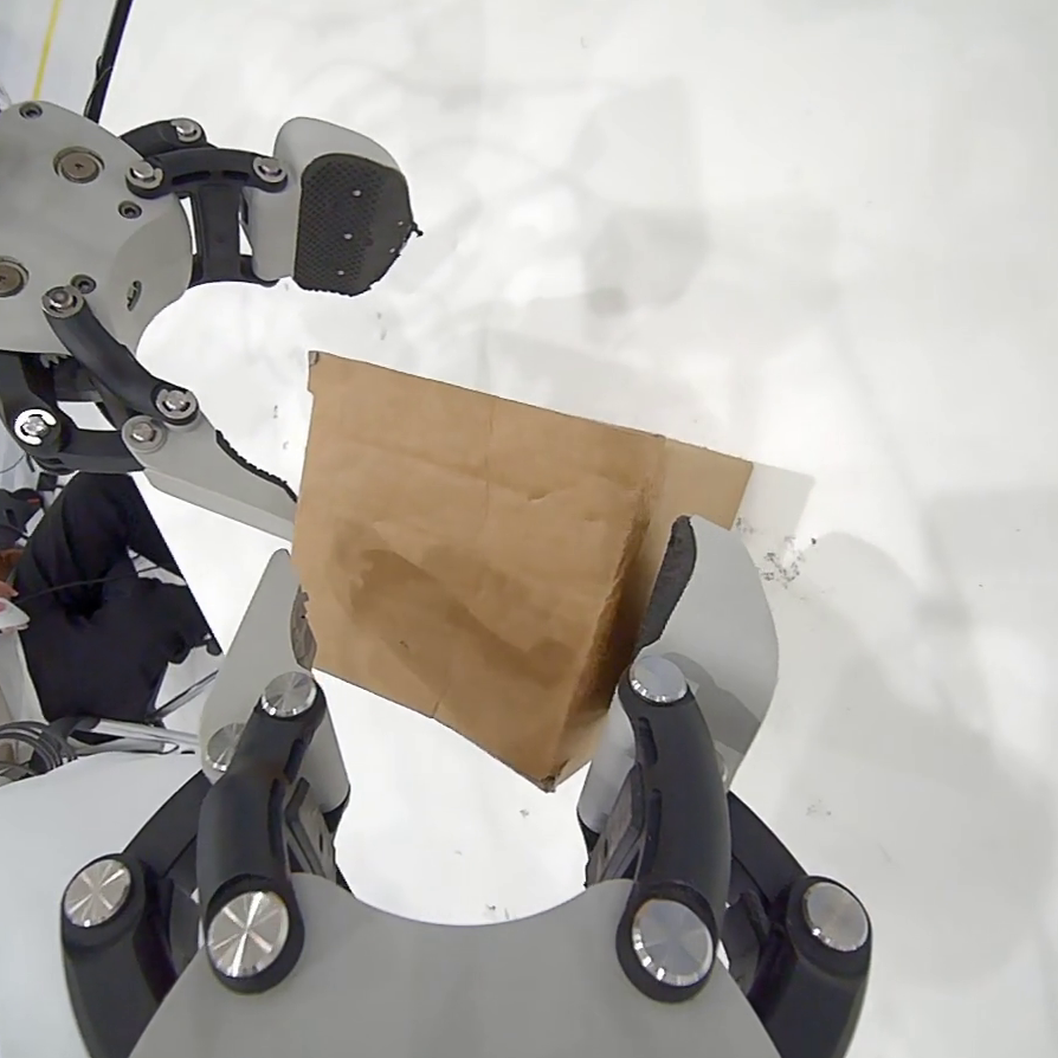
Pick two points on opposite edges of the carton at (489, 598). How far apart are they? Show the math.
Real size ≈ 7.6 cm
Edges: (457, 732), (536, 408)
Apparent size = √((536 - 457)² + (732 - 408)²) = 333 px
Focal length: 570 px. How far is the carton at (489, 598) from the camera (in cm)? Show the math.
Depth = focal length × real size / apparent size = 570 × 7.6 / 333 = 13.0 cm
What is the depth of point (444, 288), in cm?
23.8
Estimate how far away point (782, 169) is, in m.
0.16
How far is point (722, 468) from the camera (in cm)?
15.6
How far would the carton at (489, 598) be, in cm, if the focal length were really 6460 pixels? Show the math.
Depth = focal length × real size / apparent size = 6460 × 7.6 / 333 = 147.4 cm
